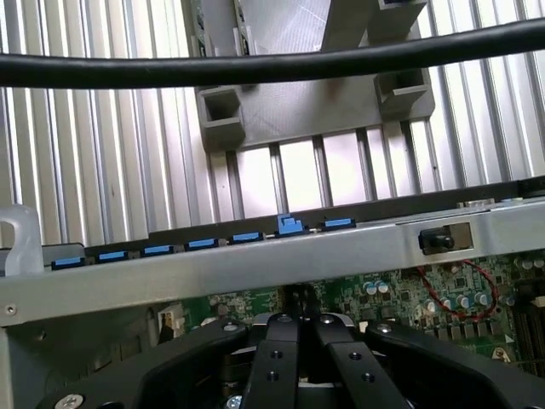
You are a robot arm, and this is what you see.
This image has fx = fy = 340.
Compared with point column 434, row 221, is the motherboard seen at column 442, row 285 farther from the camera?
yes
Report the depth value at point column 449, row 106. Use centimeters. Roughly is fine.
30 cm
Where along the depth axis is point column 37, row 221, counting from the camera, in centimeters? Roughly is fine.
17 cm
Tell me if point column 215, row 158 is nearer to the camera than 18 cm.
no
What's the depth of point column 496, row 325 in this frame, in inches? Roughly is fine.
10 in
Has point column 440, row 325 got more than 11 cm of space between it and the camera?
yes
